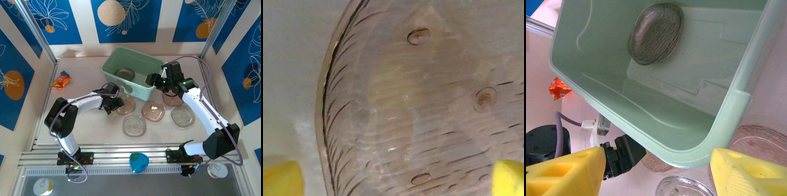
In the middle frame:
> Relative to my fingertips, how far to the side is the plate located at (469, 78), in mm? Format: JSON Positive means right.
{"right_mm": 30}
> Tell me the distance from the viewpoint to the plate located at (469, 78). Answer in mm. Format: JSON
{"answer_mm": 114}
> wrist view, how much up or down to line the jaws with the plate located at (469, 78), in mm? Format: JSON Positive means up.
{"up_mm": 20}
